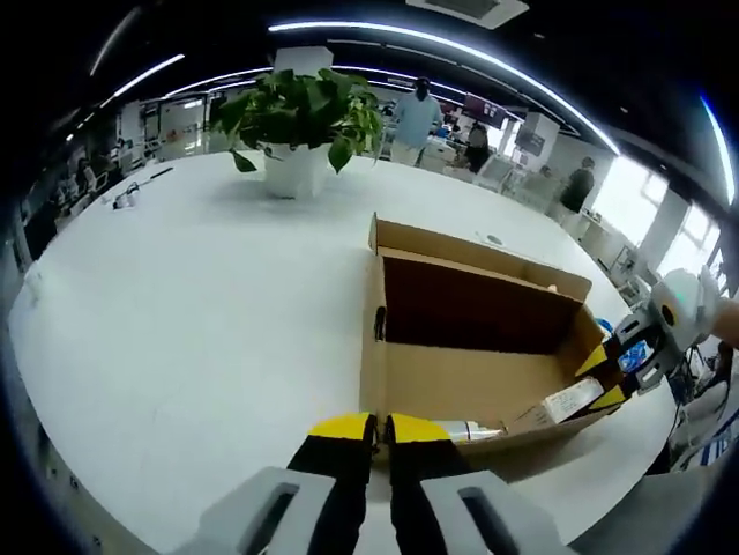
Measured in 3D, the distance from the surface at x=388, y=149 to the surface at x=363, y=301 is 282 cm.
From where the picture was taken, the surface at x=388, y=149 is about 248 cm away.
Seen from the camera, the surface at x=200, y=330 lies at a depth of 21 cm.
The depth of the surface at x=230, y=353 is 21 cm.
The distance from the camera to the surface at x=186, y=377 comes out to 17 cm.
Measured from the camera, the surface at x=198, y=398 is 16 cm away.
